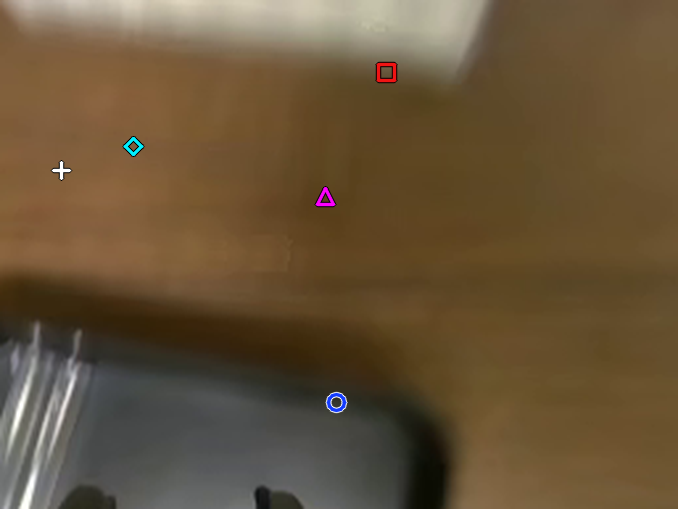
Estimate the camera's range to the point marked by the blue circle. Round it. 12 inches
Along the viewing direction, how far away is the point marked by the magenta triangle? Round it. 13 inches
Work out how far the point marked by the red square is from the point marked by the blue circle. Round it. 5 inches
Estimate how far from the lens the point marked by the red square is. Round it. 13 inches
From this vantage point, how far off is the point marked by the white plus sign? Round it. 13 inches
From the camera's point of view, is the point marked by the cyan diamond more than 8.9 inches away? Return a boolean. true
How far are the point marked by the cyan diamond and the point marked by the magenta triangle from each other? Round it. 3 inches
